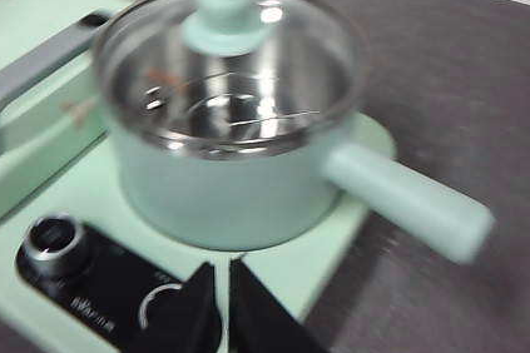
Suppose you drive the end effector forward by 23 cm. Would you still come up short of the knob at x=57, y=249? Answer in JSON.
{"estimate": false}
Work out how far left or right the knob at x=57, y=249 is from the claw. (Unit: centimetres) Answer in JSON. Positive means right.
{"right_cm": -9.0}
